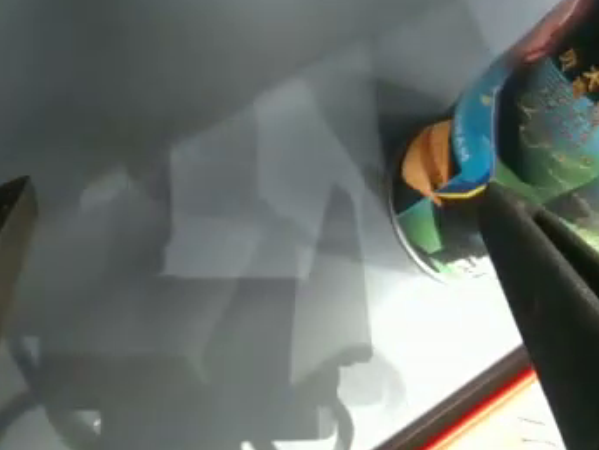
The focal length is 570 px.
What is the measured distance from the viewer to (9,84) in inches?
7.17

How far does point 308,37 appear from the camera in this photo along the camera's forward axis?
21.1 cm

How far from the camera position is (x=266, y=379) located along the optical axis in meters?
0.18

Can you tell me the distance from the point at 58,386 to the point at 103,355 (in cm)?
1.7

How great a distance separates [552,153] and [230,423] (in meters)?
0.12

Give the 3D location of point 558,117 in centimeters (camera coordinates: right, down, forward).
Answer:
(4.8, -2.0, 11.7)

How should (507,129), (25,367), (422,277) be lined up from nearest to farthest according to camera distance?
(507,129) < (25,367) < (422,277)

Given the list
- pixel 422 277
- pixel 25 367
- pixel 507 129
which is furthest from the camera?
pixel 422 277

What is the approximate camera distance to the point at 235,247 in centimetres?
18.7

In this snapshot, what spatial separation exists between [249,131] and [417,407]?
107 mm

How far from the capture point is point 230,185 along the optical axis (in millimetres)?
191

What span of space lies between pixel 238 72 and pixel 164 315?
8.9cm

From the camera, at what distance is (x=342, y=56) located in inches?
8.34

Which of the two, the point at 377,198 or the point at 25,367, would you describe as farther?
the point at 377,198

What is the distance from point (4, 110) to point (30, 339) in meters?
0.08

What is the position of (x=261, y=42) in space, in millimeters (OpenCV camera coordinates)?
(-14, -66, 206)

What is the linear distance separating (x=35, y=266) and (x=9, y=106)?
0.184ft

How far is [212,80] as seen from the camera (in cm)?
19.8

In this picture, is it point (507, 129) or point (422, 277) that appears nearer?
point (507, 129)

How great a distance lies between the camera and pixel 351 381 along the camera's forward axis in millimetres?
186

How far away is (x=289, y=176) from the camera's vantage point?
0.645 ft

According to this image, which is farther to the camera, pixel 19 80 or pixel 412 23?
pixel 412 23

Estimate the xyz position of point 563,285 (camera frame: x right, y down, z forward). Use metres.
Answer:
(0.043, 0.010, 0.103)
